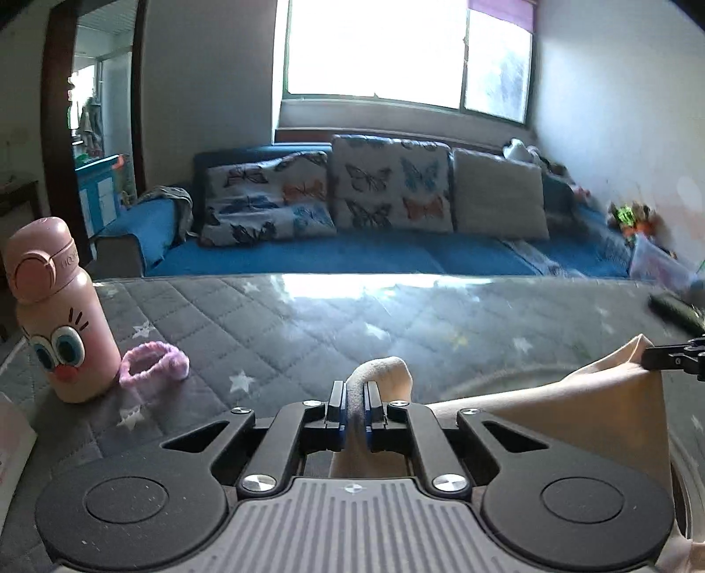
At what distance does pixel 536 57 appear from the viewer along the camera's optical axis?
188.3 centimetres

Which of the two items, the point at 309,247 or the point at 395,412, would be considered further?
the point at 309,247

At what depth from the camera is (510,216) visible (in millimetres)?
1614

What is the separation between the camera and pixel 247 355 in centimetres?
28.6

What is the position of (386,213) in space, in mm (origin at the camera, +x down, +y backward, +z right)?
(-463, -1541, 149)

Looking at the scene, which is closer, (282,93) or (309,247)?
(309,247)

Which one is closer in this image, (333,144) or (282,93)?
(333,144)

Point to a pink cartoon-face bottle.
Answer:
(57, 313)

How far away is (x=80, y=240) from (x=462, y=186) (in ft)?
8.577

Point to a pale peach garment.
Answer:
(585, 410)

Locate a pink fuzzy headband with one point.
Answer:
(151,366)

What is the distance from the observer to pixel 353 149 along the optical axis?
1470 millimetres

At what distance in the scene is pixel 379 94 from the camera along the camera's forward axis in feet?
6.918

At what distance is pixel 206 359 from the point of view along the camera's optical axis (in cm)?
27.5

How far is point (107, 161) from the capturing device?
2249 millimetres

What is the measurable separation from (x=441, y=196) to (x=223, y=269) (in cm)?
111.7

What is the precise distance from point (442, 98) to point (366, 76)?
2.049 ft

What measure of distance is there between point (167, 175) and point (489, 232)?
1.816 meters

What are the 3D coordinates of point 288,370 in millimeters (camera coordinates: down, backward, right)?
(53, -274, -57)

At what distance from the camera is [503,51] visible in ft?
6.274
